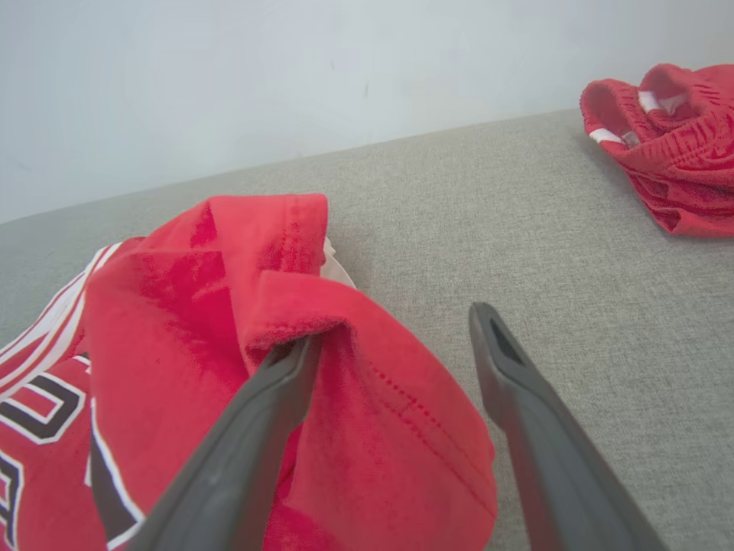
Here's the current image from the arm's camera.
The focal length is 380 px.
What distance is the spot at [222, 52] from the camera at? No need to be exact. Don't use digits.

Four hundred forty-five millimetres

Nearer to camera: the spot at [60, 262], or the spot at [615, 224]?

The spot at [615, 224]

checking depth order, the spot at [280, 68] or the spot at [160, 138] nearer the camera?

The spot at [280, 68]

Tell me the distance from the viewpoint to the spot at [345, 109]. No need to be exact. Don't use digits.

Four hundred seventy-two millimetres

Tell me the distance from the camera to the spot at [605, 285]. No need to be exact. Don't use digits.

One hundred sixty-one millimetres

how far is it the spot at [222, 52] to the spot at [605, 285]
No need to be exact. Don't use digits.

Four hundred seventy-five millimetres

